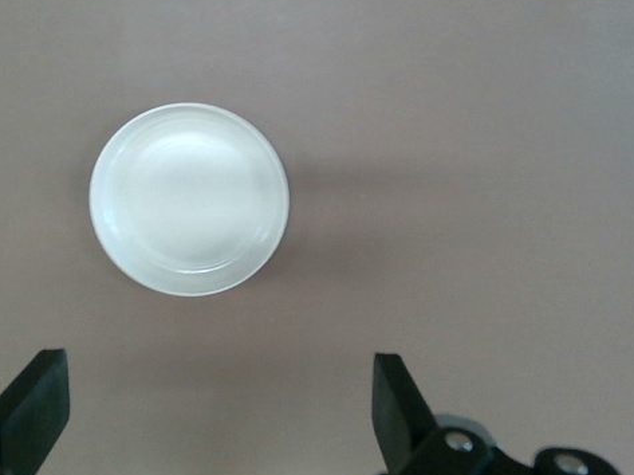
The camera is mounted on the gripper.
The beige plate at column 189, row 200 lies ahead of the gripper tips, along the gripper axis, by 0.38 m.
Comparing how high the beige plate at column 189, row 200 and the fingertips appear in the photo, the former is higher.
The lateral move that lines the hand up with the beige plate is 0.06 m left.
